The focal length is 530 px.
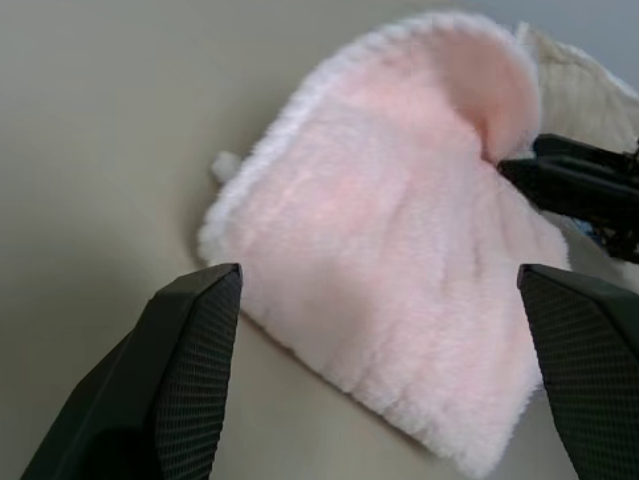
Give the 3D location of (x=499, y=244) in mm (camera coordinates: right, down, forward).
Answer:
(77, 2, 225)

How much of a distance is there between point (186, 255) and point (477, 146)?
0.160 meters

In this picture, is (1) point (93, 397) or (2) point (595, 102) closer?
(1) point (93, 397)

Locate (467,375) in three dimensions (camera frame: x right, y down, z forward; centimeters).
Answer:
(5.0, 4.6, 17.7)

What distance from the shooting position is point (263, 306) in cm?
17.0

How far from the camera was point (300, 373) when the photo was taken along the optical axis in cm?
17.0

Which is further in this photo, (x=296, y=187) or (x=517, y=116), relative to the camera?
(x=517, y=116)

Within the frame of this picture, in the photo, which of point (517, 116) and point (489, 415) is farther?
point (517, 116)

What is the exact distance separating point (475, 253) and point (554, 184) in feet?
0.272

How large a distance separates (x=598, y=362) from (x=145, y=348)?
2.48 inches

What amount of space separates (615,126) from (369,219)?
0.304m

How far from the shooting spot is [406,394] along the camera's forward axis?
0.562ft

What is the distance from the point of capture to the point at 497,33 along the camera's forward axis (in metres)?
0.219

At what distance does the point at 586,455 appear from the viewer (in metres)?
0.077

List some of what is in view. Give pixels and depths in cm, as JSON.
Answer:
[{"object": "towel", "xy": [393, 264], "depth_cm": 18.1}]

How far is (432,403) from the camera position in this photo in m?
0.172

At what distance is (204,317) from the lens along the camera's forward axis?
79 mm

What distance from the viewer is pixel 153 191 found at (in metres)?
0.187
